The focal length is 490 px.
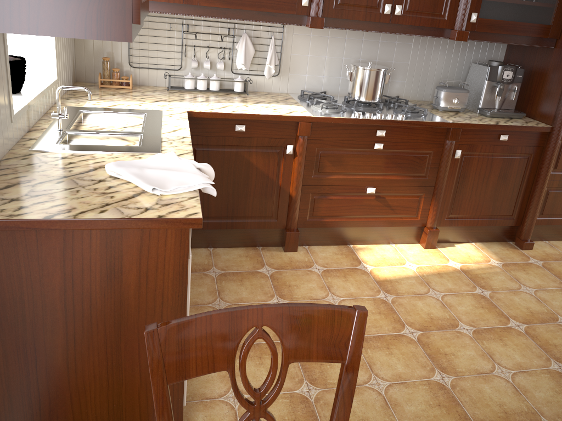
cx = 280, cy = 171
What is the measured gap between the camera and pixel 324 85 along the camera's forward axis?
3.16 metres

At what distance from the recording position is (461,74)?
3.34m

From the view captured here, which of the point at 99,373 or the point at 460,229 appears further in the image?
the point at 460,229

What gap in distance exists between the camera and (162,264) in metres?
1.33

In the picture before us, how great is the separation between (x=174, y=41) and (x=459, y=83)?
1933 mm

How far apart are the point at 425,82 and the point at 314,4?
1177 millimetres

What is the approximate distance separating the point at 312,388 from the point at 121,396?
0.73 metres

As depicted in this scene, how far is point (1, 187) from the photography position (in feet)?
4.47

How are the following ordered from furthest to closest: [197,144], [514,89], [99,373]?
[514,89] > [197,144] > [99,373]

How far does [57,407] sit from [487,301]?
6.74ft

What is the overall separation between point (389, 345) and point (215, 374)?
777mm

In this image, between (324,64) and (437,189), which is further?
(324,64)

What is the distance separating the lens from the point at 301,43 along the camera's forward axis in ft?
9.96

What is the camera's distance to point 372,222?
293cm

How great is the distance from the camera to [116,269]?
131cm

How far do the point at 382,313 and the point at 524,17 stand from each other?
1.88m

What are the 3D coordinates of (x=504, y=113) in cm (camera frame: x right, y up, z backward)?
(138, 36, -299)

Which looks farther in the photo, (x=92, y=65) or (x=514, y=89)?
(x=514, y=89)

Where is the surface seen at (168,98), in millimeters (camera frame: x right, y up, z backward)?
(-611, 395, -2628)

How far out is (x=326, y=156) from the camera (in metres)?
2.71

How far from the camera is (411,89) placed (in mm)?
3304

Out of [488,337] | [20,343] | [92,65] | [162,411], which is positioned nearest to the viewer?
[162,411]

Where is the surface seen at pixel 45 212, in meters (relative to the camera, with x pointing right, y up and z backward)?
(-0.60, -0.10, -1.25)
